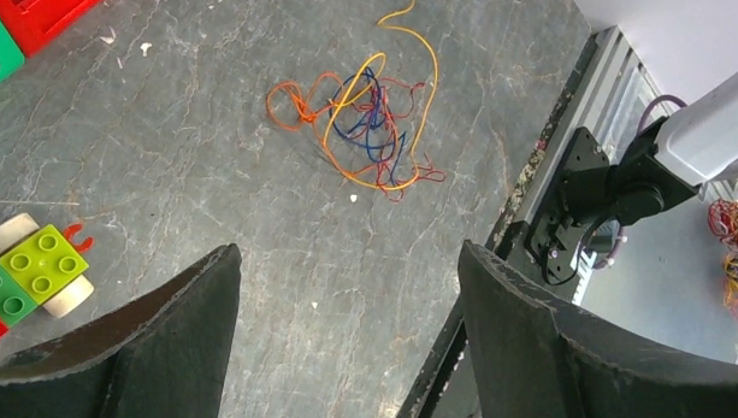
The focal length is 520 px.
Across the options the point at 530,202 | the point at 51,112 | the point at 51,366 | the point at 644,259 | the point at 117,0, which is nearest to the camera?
the point at 51,366

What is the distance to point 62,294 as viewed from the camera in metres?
0.30

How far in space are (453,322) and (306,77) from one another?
0.883 feet

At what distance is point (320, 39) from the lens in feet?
1.50

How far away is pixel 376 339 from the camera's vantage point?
1.488ft

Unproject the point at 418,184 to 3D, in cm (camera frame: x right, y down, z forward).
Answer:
(4.7, -2.4, 50.3)

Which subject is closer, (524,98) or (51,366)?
(51,366)

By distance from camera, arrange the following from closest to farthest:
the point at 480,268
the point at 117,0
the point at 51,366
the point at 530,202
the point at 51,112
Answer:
the point at 51,366, the point at 480,268, the point at 51,112, the point at 117,0, the point at 530,202

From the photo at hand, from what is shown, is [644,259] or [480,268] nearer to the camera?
[480,268]

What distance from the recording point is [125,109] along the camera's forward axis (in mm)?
354

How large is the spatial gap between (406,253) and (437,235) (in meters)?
0.04

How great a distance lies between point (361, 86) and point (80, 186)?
0.25 meters

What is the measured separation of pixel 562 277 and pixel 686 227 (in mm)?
333

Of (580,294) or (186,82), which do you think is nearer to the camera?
(186,82)

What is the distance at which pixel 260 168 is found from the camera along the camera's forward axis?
16.11 inches

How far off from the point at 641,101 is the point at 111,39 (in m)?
0.72

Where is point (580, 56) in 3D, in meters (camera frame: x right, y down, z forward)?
(0.294, -0.213, 0.717)

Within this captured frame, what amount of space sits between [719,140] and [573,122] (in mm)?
216

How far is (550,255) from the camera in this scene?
0.59 m

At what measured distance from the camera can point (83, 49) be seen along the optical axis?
342 millimetres

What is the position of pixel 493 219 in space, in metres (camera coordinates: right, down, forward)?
(0.132, 0.011, 0.558)

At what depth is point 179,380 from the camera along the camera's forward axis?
98 mm

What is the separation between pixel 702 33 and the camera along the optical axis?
0.71 meters
